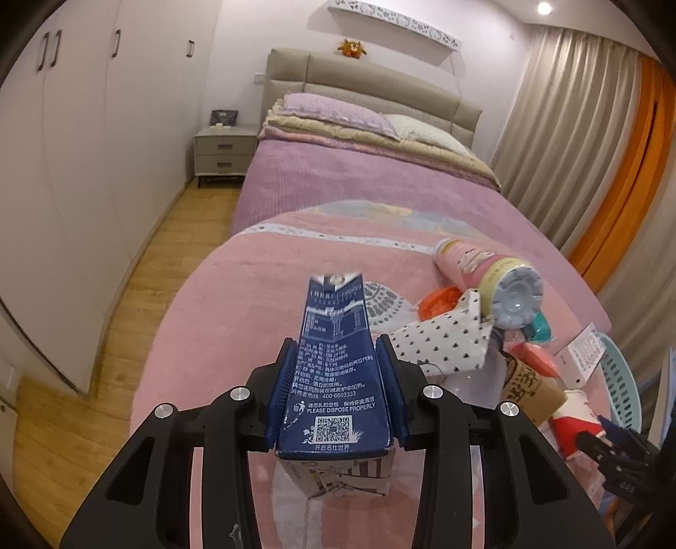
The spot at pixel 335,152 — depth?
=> about 1224 millimeters
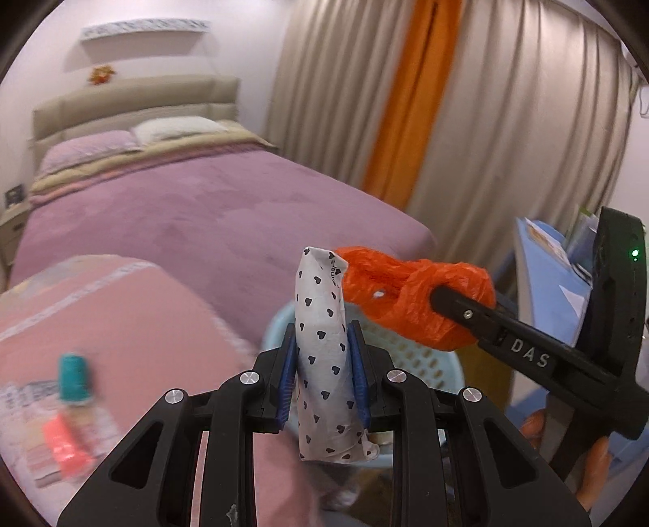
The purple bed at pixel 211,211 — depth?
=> about 815 millimeters
